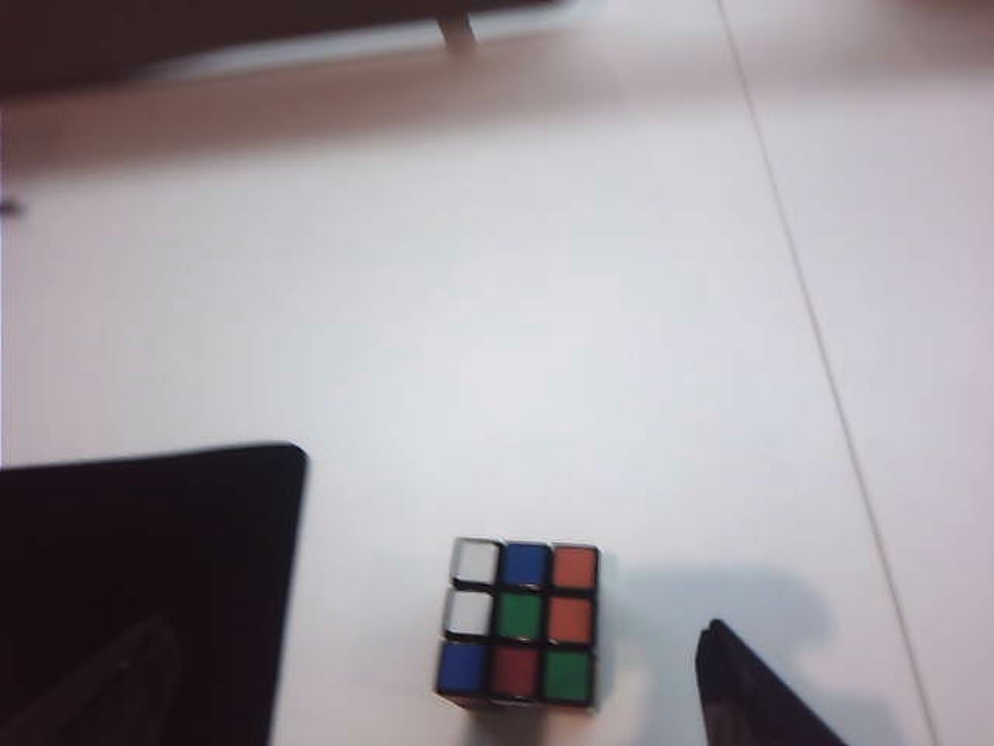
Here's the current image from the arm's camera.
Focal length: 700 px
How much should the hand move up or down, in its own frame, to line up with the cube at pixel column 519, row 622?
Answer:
Down 13.6 cm.
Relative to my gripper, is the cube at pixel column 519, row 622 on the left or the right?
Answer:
Right.
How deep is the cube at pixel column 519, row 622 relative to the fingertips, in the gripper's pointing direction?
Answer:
Roughly 11.4 cm.
